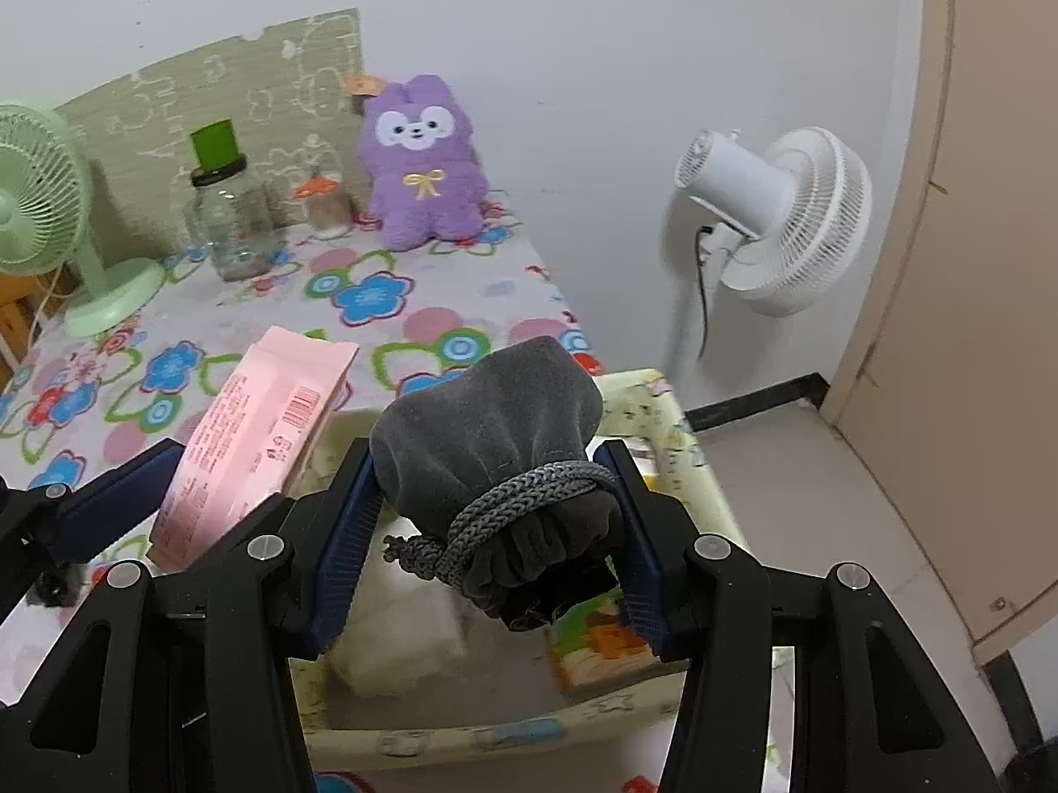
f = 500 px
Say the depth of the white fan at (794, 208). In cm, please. The white fan at (794, 208) sits about 55.5 cm away.
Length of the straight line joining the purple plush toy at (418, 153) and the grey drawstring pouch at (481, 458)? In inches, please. Around 19.6 in.
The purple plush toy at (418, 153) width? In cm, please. It measures about 12.3 cm.
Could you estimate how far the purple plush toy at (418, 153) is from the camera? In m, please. 0.535 m from the camera.
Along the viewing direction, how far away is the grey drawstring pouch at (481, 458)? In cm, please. It's about 9.5 cm away.
